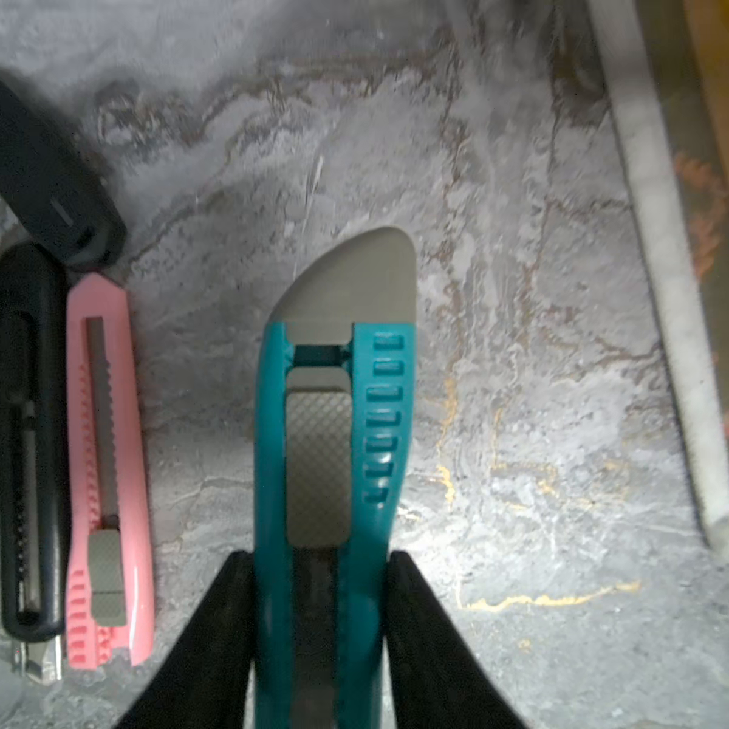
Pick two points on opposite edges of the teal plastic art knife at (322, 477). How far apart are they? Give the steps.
Real span ≈ 2.9 cm
Opposite edges: (255, 476), (402, 480)
Apparent span = √((402 − 255)² + (480 − 476)²) = 147 px
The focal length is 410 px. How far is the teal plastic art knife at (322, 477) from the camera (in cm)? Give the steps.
Distance from the camera = focal length × real span ÷ apparent span = 410 × 2.9 ÷ 147 = 8.1 cm
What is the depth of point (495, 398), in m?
0.157
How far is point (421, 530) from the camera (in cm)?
15.9
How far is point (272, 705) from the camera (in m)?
0.079
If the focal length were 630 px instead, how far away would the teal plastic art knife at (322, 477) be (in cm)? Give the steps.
Distance from the camera = focal length × real span ÷ apparent span = 630 × 2.9 ÷ 147 = 12.4 cm
